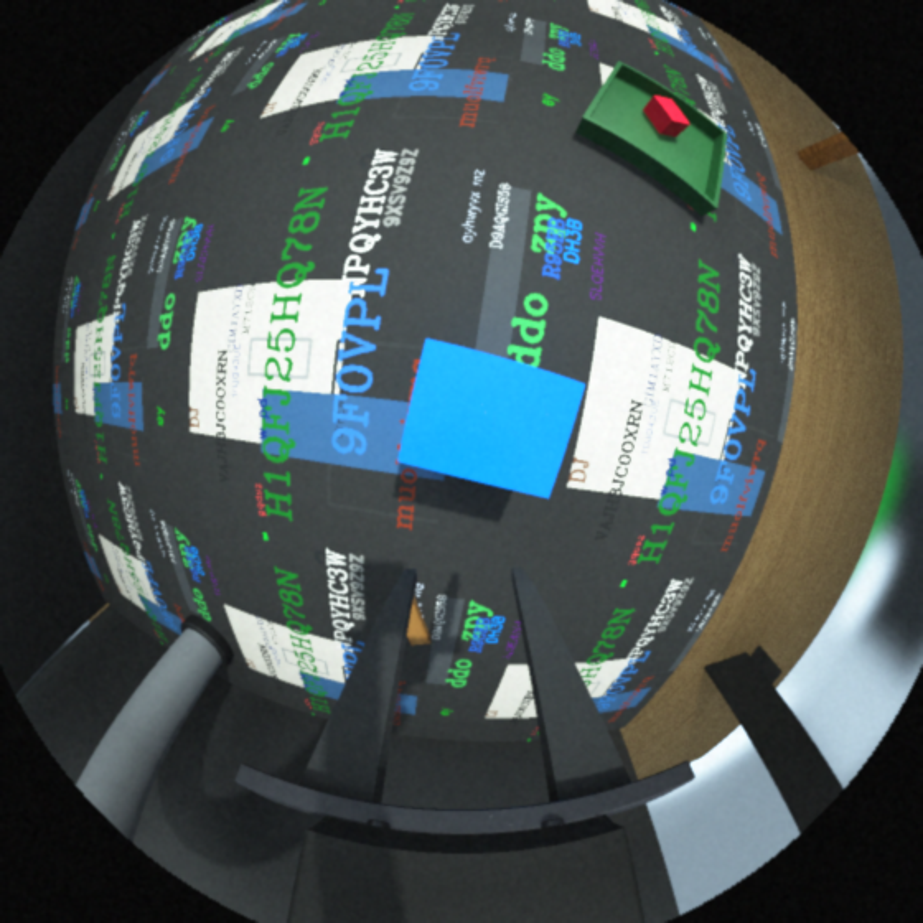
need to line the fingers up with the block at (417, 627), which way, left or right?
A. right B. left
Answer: B
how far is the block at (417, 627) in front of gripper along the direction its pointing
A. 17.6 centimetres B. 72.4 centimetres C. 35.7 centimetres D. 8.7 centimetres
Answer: D
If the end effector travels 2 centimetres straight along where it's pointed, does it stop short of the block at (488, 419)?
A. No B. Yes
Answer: B
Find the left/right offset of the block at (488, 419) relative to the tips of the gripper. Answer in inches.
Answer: 0.5 inches right
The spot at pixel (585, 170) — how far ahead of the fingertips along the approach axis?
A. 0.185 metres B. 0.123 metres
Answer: B
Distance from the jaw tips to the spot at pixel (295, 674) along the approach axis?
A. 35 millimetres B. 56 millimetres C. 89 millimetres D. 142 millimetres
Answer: C
